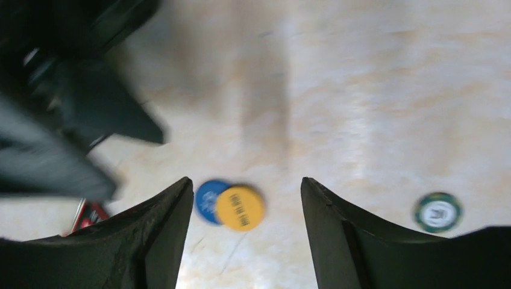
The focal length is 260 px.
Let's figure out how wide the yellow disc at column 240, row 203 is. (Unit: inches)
Maybe 1.9 in.
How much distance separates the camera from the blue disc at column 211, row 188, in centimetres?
Roughly 25.6 cm from the viewpoint.
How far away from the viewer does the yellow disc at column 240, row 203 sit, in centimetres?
It's roughly 25.1 cm from the lens.
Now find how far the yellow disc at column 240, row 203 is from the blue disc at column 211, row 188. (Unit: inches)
Close to 1.2 in.
